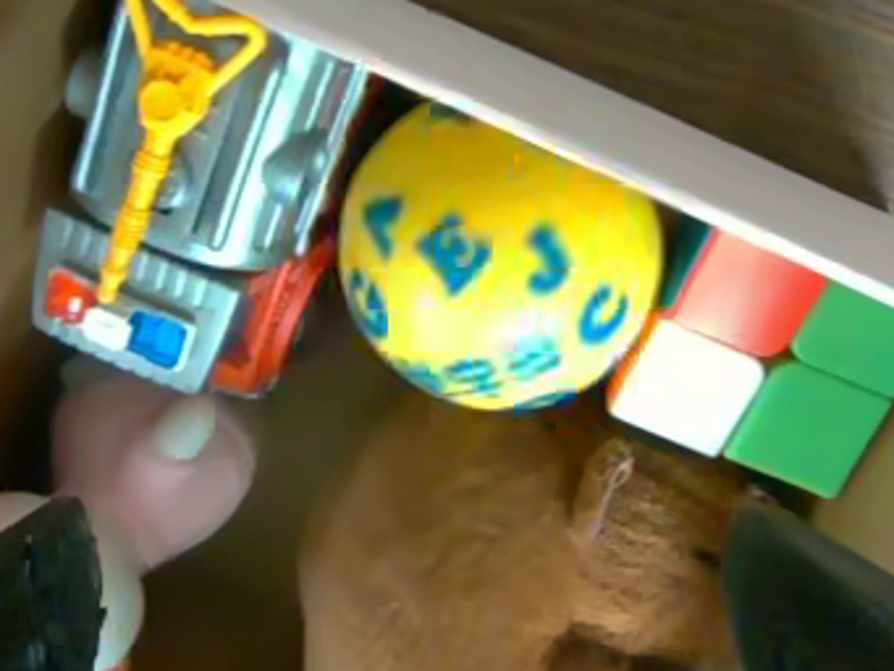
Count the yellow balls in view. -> There is one.
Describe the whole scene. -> Several toys sit together in what looks like a box or drawer with a pale rim. They include a grey and red toy vehicle with a yellow part on top, a yellow ball with blue-green letters, a puzzle cube and something brown and furry. A smooth pinkish object is at the lower left, and dark gripper tips show at the lower corners.
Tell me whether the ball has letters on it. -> Yes, it does.
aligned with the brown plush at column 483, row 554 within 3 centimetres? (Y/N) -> N.
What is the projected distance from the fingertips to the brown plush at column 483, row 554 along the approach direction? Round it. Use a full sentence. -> To be level with the brown plush at column 483, row 554, the gripper must still advance 6 centimetres.
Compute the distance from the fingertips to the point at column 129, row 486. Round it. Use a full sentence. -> The point at column 129, row 486 is located 12 centimetres from the end effector's fingertips.
